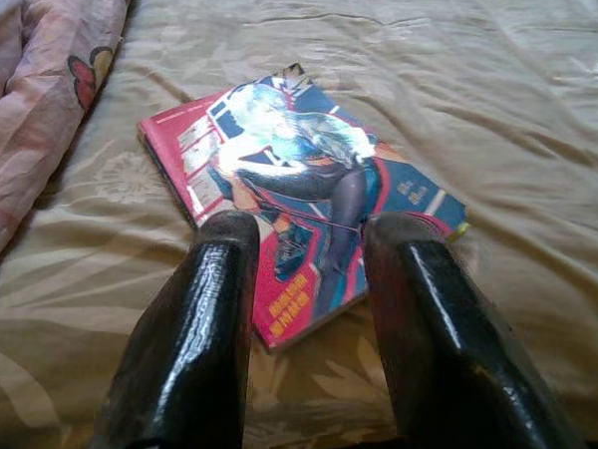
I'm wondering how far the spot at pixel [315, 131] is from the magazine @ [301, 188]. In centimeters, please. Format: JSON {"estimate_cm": 5.9}
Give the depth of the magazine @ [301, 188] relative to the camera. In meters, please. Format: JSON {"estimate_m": 0.265}
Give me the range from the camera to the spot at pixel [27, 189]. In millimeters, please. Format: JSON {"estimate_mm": 258}
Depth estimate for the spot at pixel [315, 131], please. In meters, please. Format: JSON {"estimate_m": 0.300}
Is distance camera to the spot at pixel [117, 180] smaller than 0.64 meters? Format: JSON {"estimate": true}
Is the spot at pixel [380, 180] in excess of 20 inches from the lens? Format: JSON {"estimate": false}
